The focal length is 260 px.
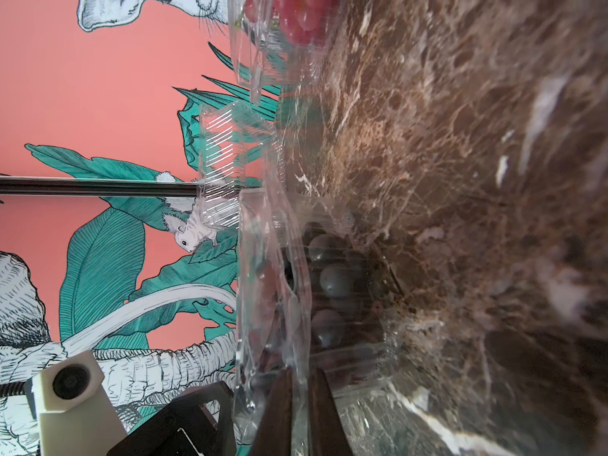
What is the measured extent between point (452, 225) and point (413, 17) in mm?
91

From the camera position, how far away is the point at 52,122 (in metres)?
0.518

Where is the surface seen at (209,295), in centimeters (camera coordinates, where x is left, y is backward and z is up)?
(28.0, -74.6, -18.6)

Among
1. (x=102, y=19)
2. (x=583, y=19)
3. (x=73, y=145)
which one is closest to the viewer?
(x=583, y=19)

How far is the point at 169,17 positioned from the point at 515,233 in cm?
45.9

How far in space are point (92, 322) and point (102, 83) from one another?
56.0cm

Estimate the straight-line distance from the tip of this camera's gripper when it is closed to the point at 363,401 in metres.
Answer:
0.097

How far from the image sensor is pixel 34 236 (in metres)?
0.684

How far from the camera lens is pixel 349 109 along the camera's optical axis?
0.184 metres

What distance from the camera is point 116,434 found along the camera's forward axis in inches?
7.34

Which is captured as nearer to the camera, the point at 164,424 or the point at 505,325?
the point at 505,325

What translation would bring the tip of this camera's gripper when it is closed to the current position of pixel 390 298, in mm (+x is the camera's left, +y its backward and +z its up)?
(-48, -44, 17)

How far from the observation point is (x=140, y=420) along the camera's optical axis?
62.6 centimetres

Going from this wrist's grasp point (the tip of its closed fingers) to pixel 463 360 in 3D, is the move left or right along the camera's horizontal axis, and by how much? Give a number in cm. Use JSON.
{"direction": "right", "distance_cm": 6.0}

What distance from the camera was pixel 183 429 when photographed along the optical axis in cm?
19.8

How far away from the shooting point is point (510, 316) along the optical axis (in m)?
0.078

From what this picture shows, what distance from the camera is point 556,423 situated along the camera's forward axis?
2.64 inches

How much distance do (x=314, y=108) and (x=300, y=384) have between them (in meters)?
0.239

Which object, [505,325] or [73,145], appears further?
[73,145]

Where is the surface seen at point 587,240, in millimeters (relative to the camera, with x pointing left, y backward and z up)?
(-67, -62, -3)

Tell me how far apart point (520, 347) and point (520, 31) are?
0.280ft

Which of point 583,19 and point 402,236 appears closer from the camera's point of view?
point 583,19

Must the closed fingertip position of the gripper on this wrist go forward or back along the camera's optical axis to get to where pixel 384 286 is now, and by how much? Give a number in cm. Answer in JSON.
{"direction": "forward", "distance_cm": 4.8}

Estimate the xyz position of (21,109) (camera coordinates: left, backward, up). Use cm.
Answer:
(54.3, -48.1, 21.3)

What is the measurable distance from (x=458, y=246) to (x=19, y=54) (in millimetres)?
621

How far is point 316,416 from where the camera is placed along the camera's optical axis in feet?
0.225

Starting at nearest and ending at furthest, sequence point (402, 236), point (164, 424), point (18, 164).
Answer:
point (402, 236) < point (164, 424) < point (18, 164)
